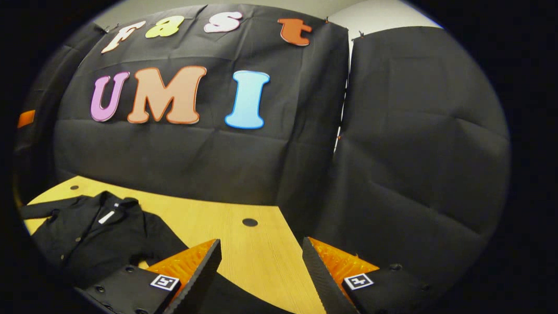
[INFO] depth to the black cloth wall near (221, 152): 670 millimetres
[INFO] depth to the point at (312, 95): 746 millimetres
[INFO] depth to the big wooden table near (252, 246): 428 millimetres
[INFO] depth to the point at (333, 142): 806 millimetres
[INFO] depth to the point at (171, 136): 610 millimetres
[INFO] depth to the point at (219, 171): 674 millimetres
